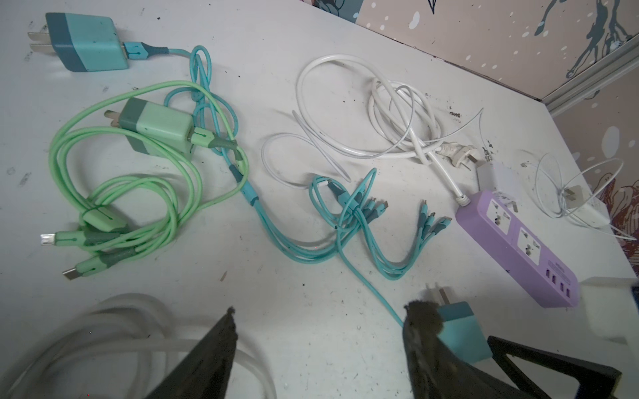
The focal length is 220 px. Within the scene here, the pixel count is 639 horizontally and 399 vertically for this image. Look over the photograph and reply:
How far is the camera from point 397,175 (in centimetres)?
29.4

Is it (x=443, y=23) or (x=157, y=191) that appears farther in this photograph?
(x=443, y=23)

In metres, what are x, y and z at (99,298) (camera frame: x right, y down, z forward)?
(-0.150, 0.067, 0.154)

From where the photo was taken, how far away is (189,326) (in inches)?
6.46

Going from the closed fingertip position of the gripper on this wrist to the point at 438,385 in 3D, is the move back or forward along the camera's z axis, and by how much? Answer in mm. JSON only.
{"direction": "back", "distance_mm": 26}

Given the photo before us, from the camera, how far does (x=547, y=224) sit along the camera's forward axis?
14.34 inches

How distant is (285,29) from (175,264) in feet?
1.08

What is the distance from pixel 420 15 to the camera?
441 mm

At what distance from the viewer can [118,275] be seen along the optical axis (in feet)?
0.53

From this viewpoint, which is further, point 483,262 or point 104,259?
point 483,262

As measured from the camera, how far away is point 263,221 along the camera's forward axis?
0.668 ft

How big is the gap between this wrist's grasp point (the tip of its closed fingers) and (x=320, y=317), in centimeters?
11.3

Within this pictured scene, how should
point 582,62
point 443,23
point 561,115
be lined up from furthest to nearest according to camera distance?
1. point 561,115
2. point 582,62
3. point 443,23

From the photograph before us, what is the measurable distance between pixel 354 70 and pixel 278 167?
216 mm

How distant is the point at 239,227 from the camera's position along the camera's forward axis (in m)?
0.20

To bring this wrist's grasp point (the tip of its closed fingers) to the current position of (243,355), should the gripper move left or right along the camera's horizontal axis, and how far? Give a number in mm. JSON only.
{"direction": "left", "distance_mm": 55}

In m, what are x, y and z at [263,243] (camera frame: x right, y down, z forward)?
(-0.050, 0.041, 0.204)

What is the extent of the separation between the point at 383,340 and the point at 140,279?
0.678ft

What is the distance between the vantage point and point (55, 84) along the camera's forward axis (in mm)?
198

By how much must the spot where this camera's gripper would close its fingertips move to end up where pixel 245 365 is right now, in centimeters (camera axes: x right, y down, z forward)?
(-5.3, 6.7, 7.2)

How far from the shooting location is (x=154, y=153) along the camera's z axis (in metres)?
0.20

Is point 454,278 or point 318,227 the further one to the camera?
point 454,278

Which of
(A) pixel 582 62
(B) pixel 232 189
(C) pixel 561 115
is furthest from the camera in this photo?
(C) pixel 561 115

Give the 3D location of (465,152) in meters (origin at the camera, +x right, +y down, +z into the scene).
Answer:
(0.208, -0.055, 0.317)

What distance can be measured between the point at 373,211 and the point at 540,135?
19.45 inches

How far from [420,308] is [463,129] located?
39.5 centimetres

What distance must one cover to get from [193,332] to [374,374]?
150 mm
